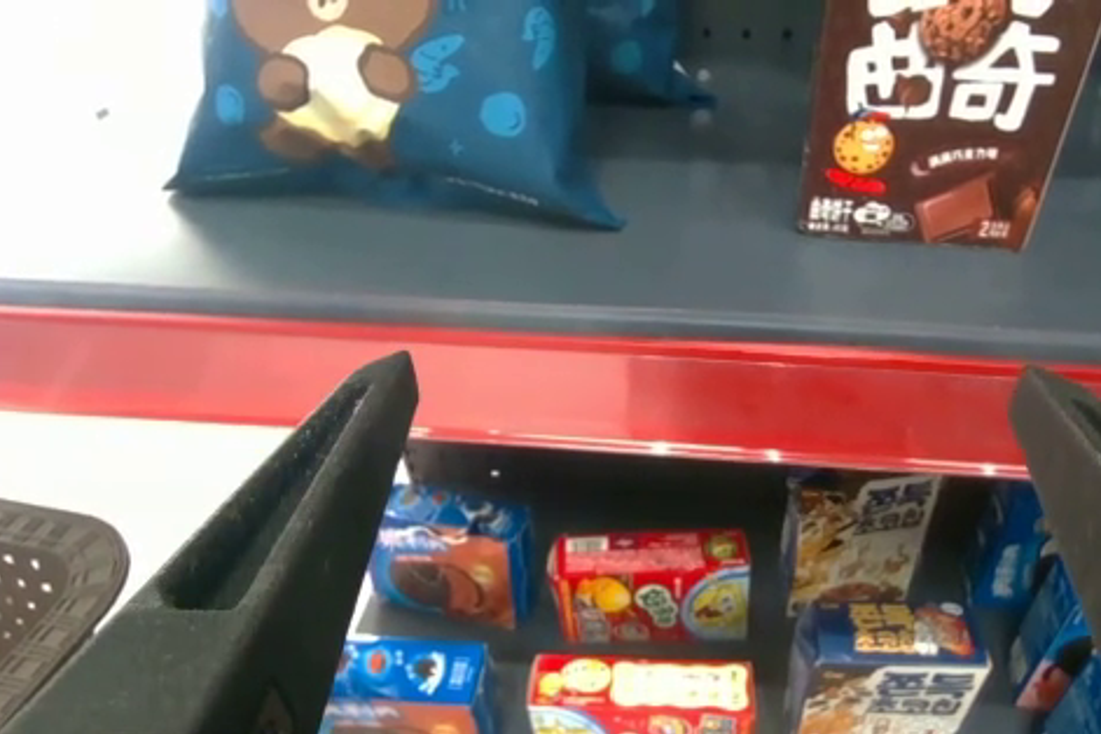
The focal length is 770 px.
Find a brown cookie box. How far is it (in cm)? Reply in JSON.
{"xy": [945, 73], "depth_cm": 25.8}
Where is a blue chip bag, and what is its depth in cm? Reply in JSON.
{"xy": [389, 101], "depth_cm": 27.3}
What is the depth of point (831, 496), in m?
0.54
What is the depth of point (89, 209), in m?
0.32
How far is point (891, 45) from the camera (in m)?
0.25
